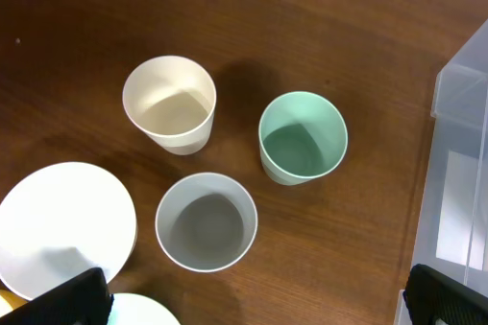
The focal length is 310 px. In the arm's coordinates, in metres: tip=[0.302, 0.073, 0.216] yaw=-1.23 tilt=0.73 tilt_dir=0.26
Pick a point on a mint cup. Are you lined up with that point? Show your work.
Mint cup: pixel (303, 136)
Spot straight below the gripper: (243, 267)
Gap right in the picture ≈ 0.061 m
Gap up in the picture ≈ 0.137 m
Picture right, in the arm's axes = (cos(yaw), sin(yaw)) = (cos(-1.23), sin(-1.23)) = (0.334, -0.942)
Picture up, in the arm's axes = (-sin(yaw), cos(yaw)) = (0.942, 0.334)
Move = gap right × picture right + gap up × picture up = 0.061 × (0.334, -0.942) + 0.137 × (0.942, 0.334) = (0.149, -0.012) m
New position = tip + move = (0.302, 0.073) + (0.149, -0.012) = (0.451, 0.061) m
Distance to move = √(0.149² + (-0.012)²) = 0.149 m
Lined up (within 0.02 m)? 0.149 ≥ 0.02, so no
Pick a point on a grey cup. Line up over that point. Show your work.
Grey cup: pixel (207, 222)
Spot straight below the gripper: (243, 267)
Gap right in the picture ≈ -0.039 m
Gap up in the picture ≈ 0.043 m
Picture right, in the arm's axes = (cos(yaw), sin(yaw)) = (cos(-1.23), sin(-1.23)) = (0.334, -0.942)
Picture up, in the arm's axes = (-sin(yaw), cos(yaw)) = (0.942, 0.334)
Move = gap right × picture right + gap up × picture up = -0.039 × (0.334, -0.942) + 0.043 × (0.942, 0.334) = (0.027, 0.051) m
New position = tip + move = (0.302, 0.073) + (0.027, 0.051) = (0.329, 0.124) m
Distance to move = √(0.027² + 0.051²) = 0.058 m
Lined up before moving (within 0.02 m)? 0.058 ≥ 0.02, so no
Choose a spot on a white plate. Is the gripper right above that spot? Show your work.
White plate: pixel (62, 228)
Spot straight below the gripper: (243, 267)
Gap right in the picture ≈ -0.181 m
Gap up in the picture ≈ 0.035 m
Picture right, in the arm's axes = (cos(yaw), sin(yaw)) = (cos(-1.23), sin(-1.23)) = (0.334, -0.942)
Picture up, in the arm's axes = (-sin(yaw), cos(yaw)) = (0.942, 0.334)
Move = gap right × picture right + gap up × picture up = -0.181 × (0.334, -0.942) + 0.035 × (0.942, 0.334) = (-0.027, 0.182) m
New position = tip + move = (0.302, 0.073) + (-0.027, 0.182) = (0.275, 0.255) m
Distance to move = √((-0.027)² + 0.182²) = 0.184 m
Lined up (within 0.02 m)? 0.184 ≥ 0.02, so no
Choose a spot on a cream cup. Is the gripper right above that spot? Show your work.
Cream cup: pixel (169, 104)
Spot straight below the gripper: (243, 267)
Gap right in the picture ≈ -0.081 m
Gap up in the picture ≈ 0.163 m
Picture right, in the arm's axes = (cos(yaw), sin(yaw)) = (cos(-1.23), sin(-1.23)) = (0.334, -0.942)
Picture up, in the arm's axes = (-sin(yaw), cos(yaw)) = (0.942, 0.334)
Move = gap right × picture right + gap up × picture up = -0.081 × (0.334, -0.942) + 0.163 × (0.942, 0.334) = (0.126, 0.131) m
New position = tip + move = (0.302, 0.073) + (0.126, 0.131) = (0.428, 0.204) m
Distance to move = √(0.126² + 0.131²) = 0.182 m
Lined up (within 0.02 m)? 0.182 ≥ 0.02, so no
